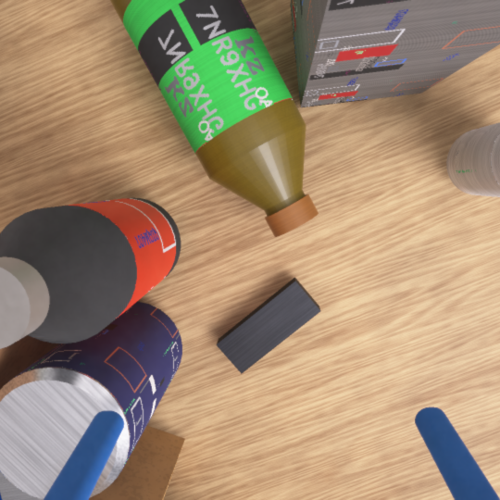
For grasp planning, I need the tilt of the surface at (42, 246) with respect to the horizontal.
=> 61°.
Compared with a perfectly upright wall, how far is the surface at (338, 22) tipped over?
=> 0°.
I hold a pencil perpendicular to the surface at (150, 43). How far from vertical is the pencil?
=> 43°.
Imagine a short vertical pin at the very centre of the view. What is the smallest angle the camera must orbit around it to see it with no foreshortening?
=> 81°.
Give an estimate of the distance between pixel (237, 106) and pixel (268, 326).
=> 6 inches.
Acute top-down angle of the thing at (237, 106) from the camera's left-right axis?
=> 61°.
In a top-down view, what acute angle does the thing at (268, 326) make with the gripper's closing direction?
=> 39°.
